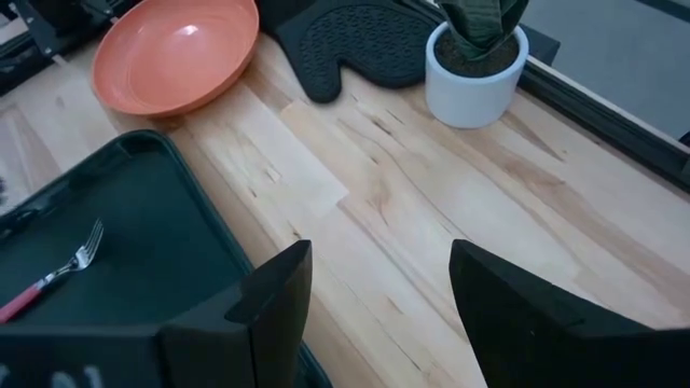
Relative to where the gripper currently aims, the pot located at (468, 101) lies 111 millimeters right and 20 millimeters up.
The TCP reaches the red-handled fork after a tool-frame translation of 316 millimeters left, 155 millimeters down and 248 millimeters forward.
The forward distance from the fingertips along the gripper's pointing direction to the pot is 267 millimeters.
